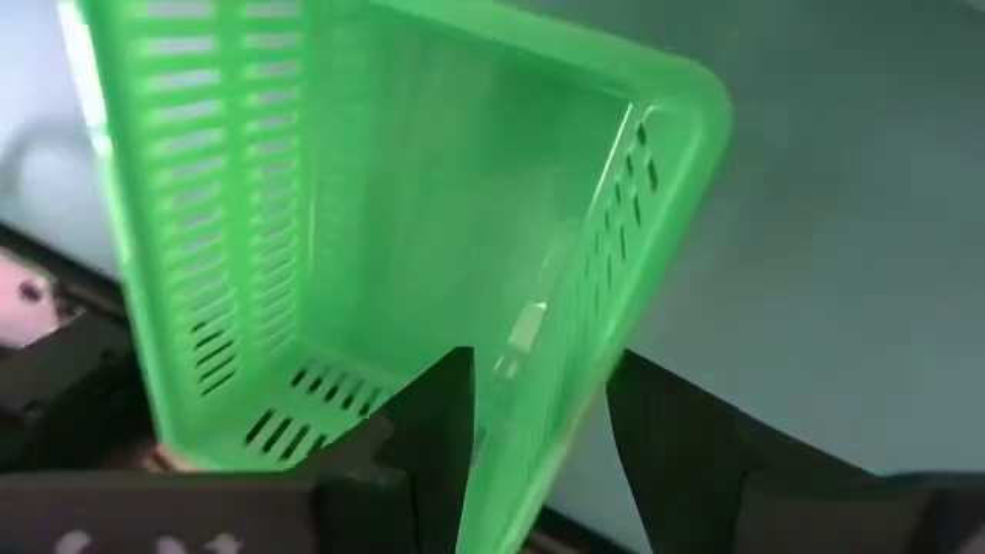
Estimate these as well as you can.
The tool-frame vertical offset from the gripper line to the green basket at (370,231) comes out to 1.5 cm up.
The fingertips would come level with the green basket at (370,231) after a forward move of 6.3 cm.
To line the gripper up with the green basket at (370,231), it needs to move 5.2 cm to the left.
